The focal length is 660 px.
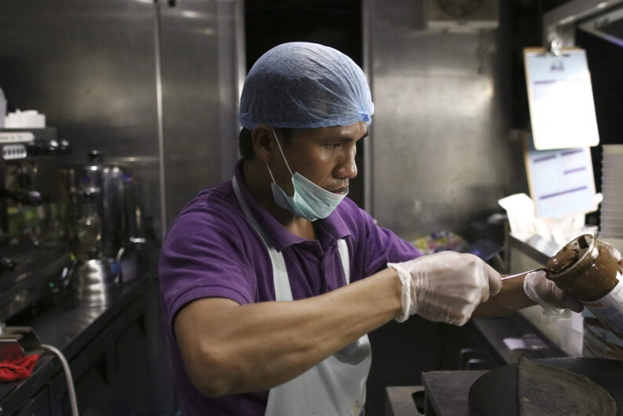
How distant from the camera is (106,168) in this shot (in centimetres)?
316

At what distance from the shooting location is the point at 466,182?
3.49m

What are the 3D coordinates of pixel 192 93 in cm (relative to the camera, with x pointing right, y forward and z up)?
(-63, 355, 61)

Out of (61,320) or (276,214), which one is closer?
(276,214)

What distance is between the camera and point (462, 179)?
11.4 ft

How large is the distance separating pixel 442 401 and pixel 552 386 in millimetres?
192

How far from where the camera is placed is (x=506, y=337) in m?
2.28

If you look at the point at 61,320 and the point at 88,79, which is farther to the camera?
the point at 88,79

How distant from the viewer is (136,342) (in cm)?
321

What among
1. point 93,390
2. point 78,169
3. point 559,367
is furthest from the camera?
point 78,169

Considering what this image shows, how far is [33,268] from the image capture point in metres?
2.68

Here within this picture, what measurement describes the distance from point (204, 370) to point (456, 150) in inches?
105

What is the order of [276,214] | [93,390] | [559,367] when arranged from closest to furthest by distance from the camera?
1. [559,367]
2. [276,214]
3. [93,390]

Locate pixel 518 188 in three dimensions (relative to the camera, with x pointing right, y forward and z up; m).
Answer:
(1.08, 3.37, 0.10)

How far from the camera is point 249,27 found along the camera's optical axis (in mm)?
4053

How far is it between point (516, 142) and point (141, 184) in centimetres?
200

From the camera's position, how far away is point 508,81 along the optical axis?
342 cm

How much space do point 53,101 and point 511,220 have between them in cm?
244

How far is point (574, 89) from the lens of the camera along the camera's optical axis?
278 centimetres

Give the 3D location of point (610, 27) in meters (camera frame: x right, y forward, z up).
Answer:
(1.28, 2.79, 0.77)

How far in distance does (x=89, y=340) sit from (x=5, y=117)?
1.08m

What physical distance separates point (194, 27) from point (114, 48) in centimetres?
43
